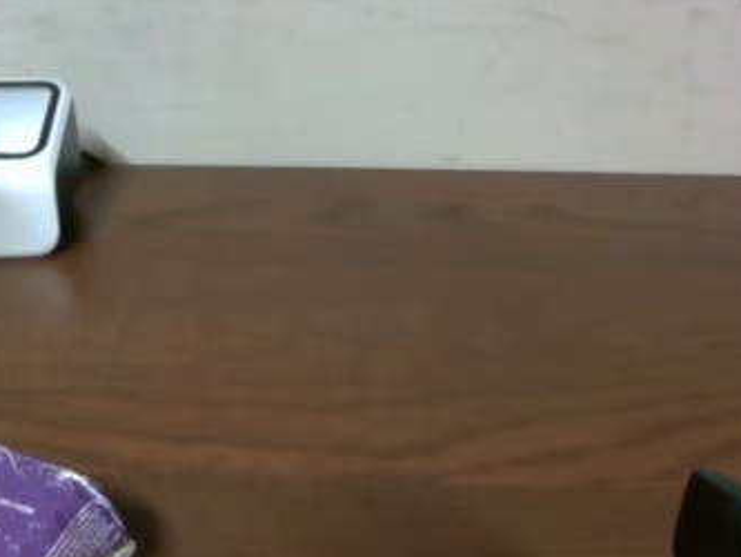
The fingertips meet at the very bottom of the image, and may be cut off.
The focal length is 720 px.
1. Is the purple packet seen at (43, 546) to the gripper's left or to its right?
Left
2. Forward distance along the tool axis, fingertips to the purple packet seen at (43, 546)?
9.5 cm
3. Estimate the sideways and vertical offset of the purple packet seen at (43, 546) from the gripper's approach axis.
Left 7.9 cm and down 9.3 cm
